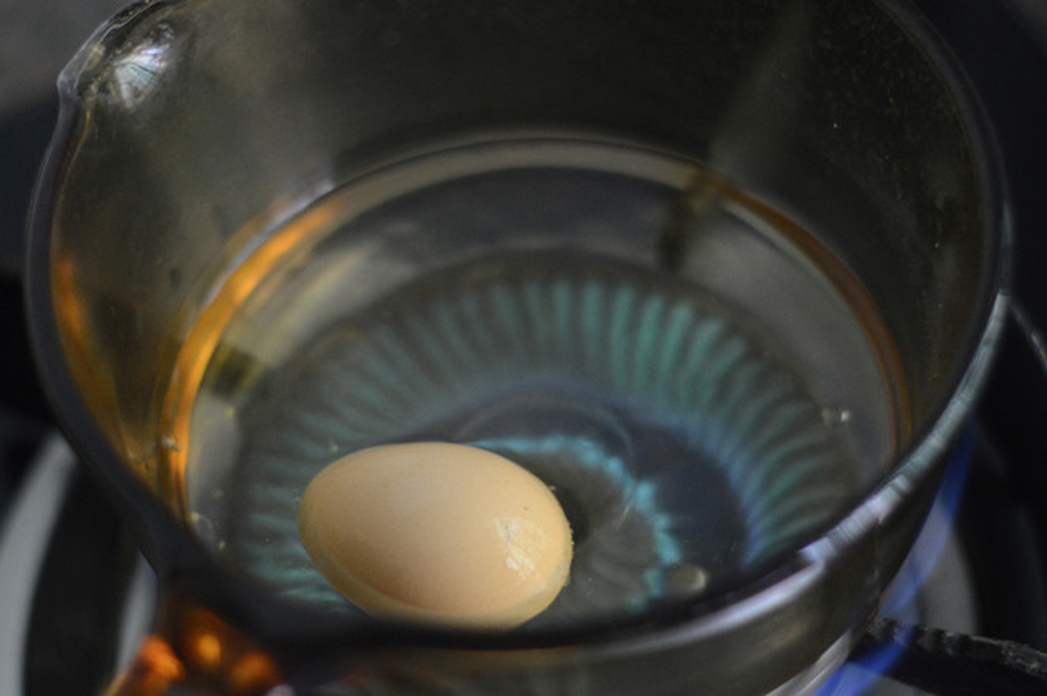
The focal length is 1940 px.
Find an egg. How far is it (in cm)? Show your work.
Pixel: (438, 535)
Endpoints: (299, 510), (568, 560)
Size in the image = sqrt((568 - 299)^2 + (560 - 510)^2) = 274 px
Real size ≈ 5.4 cm
Distance from the camera = focal length * real size / size in the image = 1940 * 5.4 / 274 = 38.2 cm
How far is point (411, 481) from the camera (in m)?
0.387
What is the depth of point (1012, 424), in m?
0.439
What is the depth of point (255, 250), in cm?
46.2
